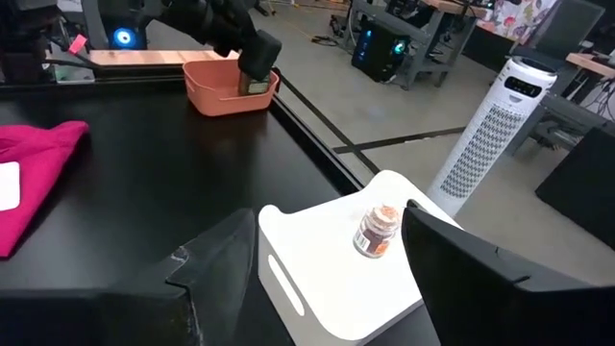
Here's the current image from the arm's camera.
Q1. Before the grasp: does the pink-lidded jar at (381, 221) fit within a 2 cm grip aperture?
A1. No

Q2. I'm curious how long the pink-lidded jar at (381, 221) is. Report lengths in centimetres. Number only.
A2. 6.5

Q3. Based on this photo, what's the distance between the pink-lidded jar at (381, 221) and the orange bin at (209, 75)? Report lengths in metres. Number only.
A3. 0.423

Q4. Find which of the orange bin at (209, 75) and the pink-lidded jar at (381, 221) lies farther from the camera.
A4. orange bin

